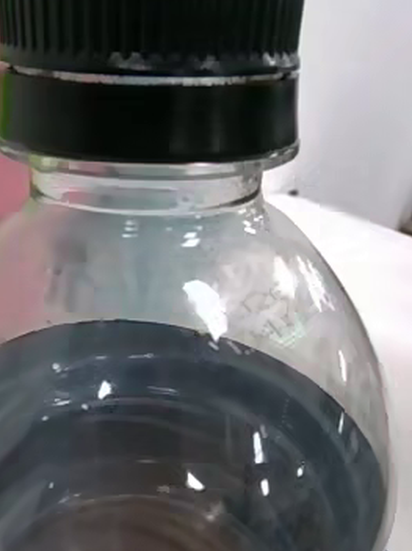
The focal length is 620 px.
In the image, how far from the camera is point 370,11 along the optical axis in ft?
3.211

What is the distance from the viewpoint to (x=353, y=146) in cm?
113.6

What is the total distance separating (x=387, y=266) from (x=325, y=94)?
33.6 cm

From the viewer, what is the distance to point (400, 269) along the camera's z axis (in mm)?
764

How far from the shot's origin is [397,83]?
117.7 cm

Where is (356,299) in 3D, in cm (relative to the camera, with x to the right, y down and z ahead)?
(15.1, 2.5, 64.2)

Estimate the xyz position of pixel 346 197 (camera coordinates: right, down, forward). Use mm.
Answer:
(264, -146, 1210)

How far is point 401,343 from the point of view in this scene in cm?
55.5

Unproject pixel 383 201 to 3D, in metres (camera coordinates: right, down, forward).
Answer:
(0.376, -0.155, 1.379)

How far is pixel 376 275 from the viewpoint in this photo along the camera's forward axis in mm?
727

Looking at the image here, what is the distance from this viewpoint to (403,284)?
70.9 cm

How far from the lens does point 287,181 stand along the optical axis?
99.5cm

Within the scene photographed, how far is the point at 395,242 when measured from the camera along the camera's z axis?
87.7 centimetres
